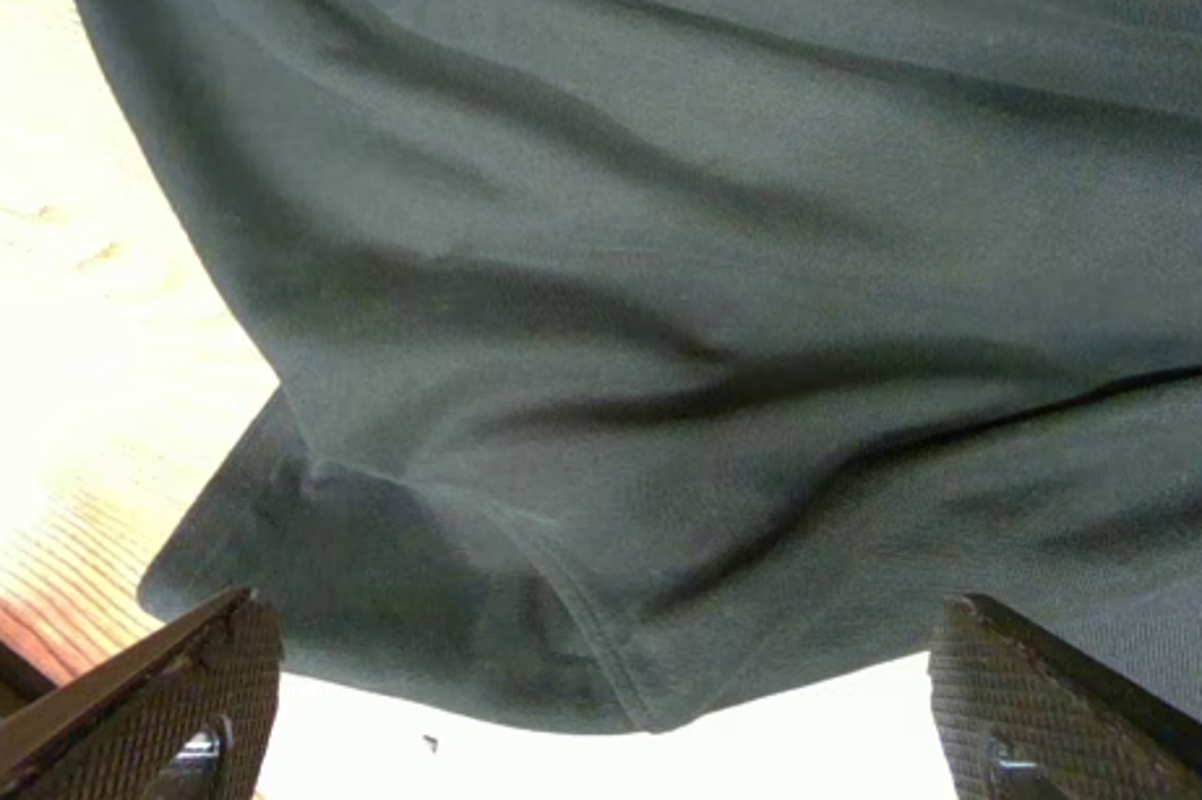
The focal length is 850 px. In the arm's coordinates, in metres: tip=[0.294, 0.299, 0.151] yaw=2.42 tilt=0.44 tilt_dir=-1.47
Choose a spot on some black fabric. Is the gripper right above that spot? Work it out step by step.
Black fabric: at (814, 214)
Where the gripper would land: (785, 377)
Offset right in the image ≈ 0.007 m
Offset up in the image ≈ 0.046 m
Image right, in the arm's axes = (cos(yaw), sin(yaw)) = (cos(2.42), sin(2.42)) = (-0.751, 0.661)
Image up, in the arm's axes = (-sin(yaw), cos(yaw)) = (-0.661, -0.751)
Move = offset right · image right + offset up · image up = 0.007 · (-0.751, 0.661) + 0.046 · (-0.661, -0.751) = (-0.036, -0.030) m
New position = tip + move = (0.294, 0.299) + (-0.036, -0.030) = (0.258, 0.269) m
Length of the move = √((-0.036)² + (-0.030)²) = 0.047 m
Lined up (within 0.02 m)? 0.047 ≥ 0.02, so no
